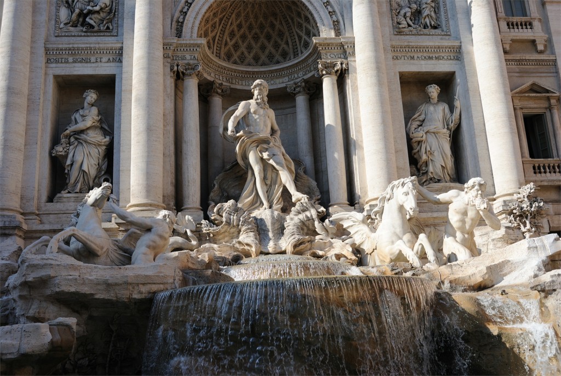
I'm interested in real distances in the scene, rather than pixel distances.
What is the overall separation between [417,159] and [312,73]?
4.18 m

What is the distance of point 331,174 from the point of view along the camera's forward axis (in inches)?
648

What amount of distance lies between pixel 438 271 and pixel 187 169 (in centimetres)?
827

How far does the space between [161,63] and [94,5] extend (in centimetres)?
317

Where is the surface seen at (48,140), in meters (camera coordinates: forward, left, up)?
(16.23, 6.41, 1.31)

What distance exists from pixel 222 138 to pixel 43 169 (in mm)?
5260

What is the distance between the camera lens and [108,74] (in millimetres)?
16969

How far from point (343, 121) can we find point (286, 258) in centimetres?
571

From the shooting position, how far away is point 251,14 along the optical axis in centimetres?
1911

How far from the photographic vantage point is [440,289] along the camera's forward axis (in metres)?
9.89

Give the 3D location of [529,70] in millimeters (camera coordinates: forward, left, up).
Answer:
(18422, -7807, 3684)

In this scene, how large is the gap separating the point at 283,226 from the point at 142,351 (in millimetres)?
6108

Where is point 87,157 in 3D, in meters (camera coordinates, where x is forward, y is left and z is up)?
(16.28, 5.34, 0.86)

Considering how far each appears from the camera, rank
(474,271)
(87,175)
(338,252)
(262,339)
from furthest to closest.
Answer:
(87,175)
(338,252)
(474,271)
(262,339)

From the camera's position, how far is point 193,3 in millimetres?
17719

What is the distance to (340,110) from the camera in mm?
17562

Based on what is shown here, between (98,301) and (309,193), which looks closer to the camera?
(98,301)

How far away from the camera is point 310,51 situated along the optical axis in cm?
1800

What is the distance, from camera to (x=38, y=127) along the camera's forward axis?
1612 cm

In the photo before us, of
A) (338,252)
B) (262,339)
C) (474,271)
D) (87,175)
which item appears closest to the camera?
(262,339)

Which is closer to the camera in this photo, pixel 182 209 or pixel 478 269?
pixel 478 269

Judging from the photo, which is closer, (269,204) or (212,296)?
(212,296)

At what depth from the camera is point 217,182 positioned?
16656 millimetres
